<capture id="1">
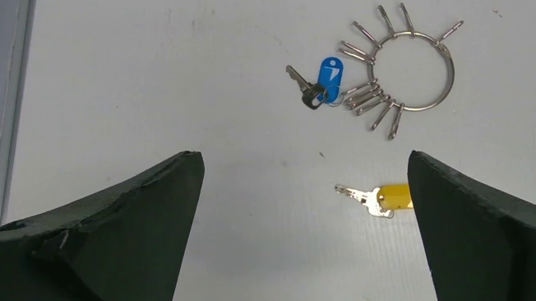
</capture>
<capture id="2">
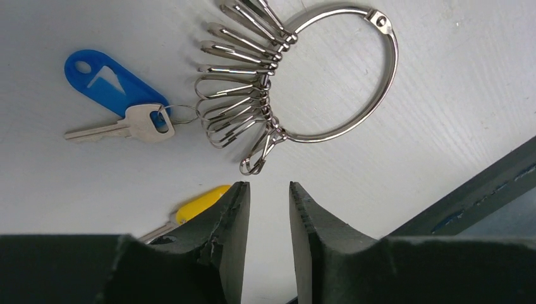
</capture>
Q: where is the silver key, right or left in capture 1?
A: Right.
